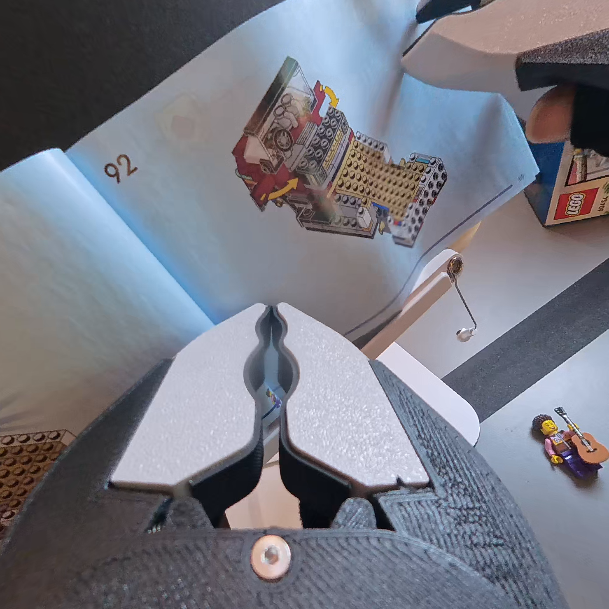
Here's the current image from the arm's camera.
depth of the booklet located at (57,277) I'd estimate 4 in.
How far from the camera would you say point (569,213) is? Close to 15 in.
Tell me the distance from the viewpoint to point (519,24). 5 in from the camera.
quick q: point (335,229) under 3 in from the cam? nope
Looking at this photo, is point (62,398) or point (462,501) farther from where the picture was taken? Looks like point (62,398).
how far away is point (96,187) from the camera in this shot Close to 4 in.
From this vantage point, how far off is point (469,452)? Maybe 3 in.
